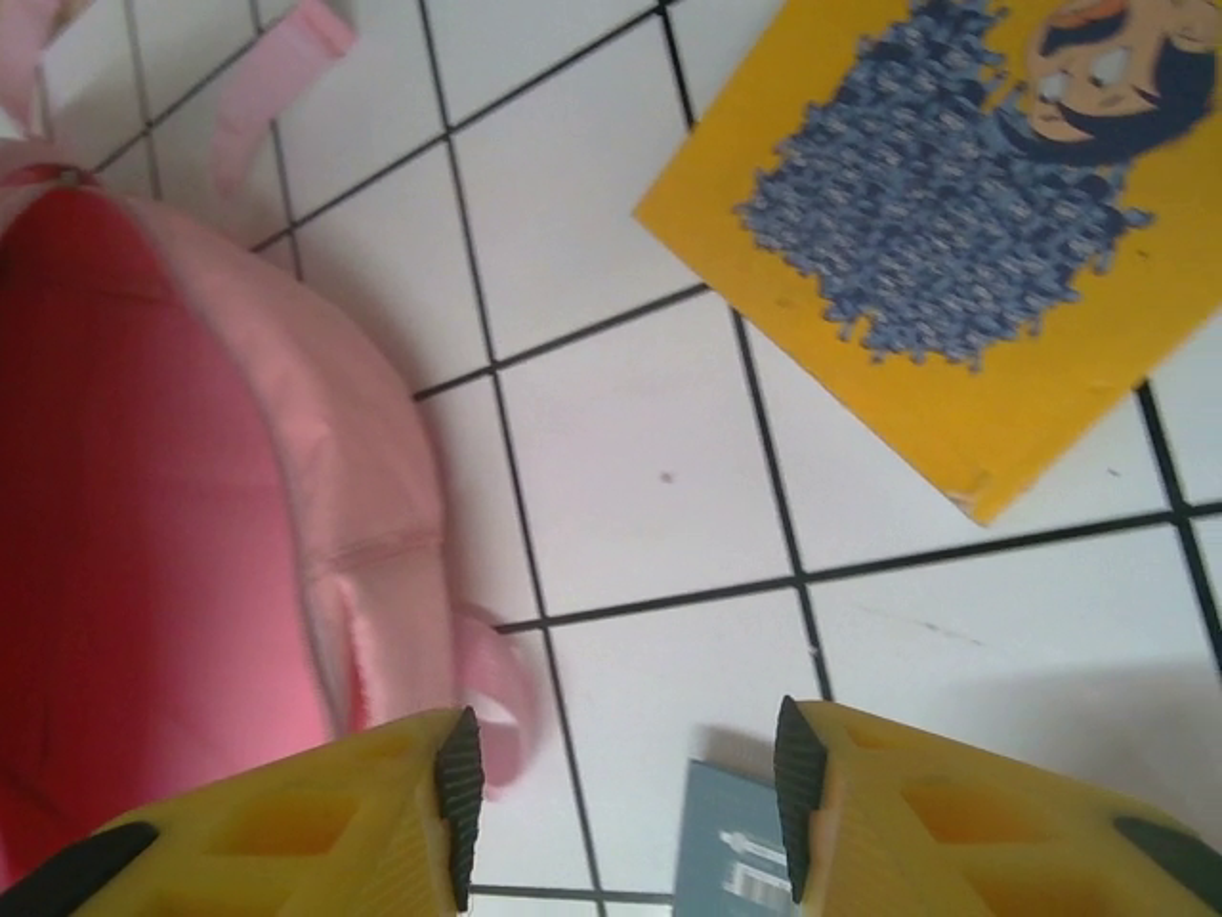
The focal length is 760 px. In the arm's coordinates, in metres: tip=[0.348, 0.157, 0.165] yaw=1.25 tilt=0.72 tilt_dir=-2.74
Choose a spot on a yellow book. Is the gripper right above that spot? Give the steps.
Yellow book: at (972, 247)
Spot straight below the gripper: (882, 602)
Error right in the image ~ 0.030 m
Error up in the image ~ 0.096 m
Image right, in the arm's axes = (cos(yaw), sin(yaw)) = (cos(1.25), sin(1.25)) = (0.315, 0.949)
Image up, in the arm's axes = (-sin(yaw), cos(yaw)) = (-0.949, 0.315)
Move = error right * image right + error up * image up = 0.030 * (0.315, 0.949) + 0.096 * (-0.949, 0.315) = (-0.082, 0.059) m
New position = tip + move = (0.348, 0.157) + (-0.082, 0.059) = (0.266, 0.216) m
Length of the move = sqrt((-0.082)**2 + 0.059**2) = 0.101 m
Lined up (within 0.02 m)? 0.101 >= 0.02, so no
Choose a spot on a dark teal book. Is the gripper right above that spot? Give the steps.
Dark teal book: at (736, 843)
Spot straight below the gripper: (882, 602)
Error right in the image ~ -0.044 m
Error up in the image ~ -0.076 m
Image right, in the arm's axes = (cos(yaw), sin(yaw)) = (cos(1.25), sin(1.25)) = (0.315, 0.949)
Image up, in the arm's axes = (-sin(yaw), cos(yaw)) = (-0.949, 0.315)
Move = error right * image right + error up * image up = -0.044 * (0.315, 0.949) + (-0.076) * (-0.949, 0.315) = (0.058, -0.066) m
New position = tip + move = (0.348, 0.157) + (0.058, -0.066) = (0.406, 0.091) m
Length of the move = sqrt(0.058**2 + (-0.066)**2) = 0.088 m
Lined up (within 0.02 m)? 0.088 >= 0.02, so no
